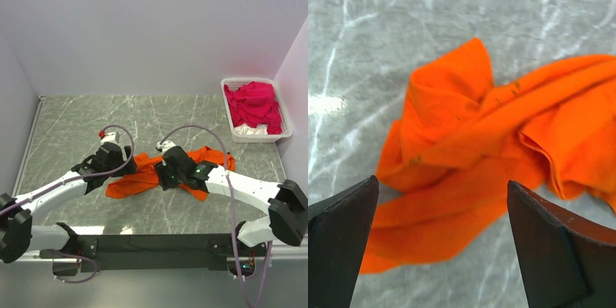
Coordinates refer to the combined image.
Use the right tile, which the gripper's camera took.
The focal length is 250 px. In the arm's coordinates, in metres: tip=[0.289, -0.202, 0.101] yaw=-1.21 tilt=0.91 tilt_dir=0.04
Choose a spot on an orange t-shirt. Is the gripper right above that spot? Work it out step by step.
Orange t-shirt: at (504, 141)
Spot straight below the gripper: (420, 176)
Gap right in the picture ~ 0.080 m
Gap up in the picture ~ 0.029 m
Picture right, in the arm's axes = (cos(yaw), sin(yaw)) = (cos(-1.21), sin(-1.21)) = (0.353, -0.936)
Picture up, in the arm's axes = (-sin(yaw), cos(yaw)) = (0.936, 0.353)
Move = gap right * picture right + gap up * picture up = 0.080 * (0.353, -0.936) + 0.029 * (0.936, 0.353) = (0.055, -0.065) m
Target = tip + move = (0.289, -0.202) + (0.055, -0.065) = (0.344, -0.267) m
Length of the move = sqrt(0.055**2 + (-0.065)**2) = 0.085 m
Lined up (within 0.02 m)? 0.085 >= 0.02, so no
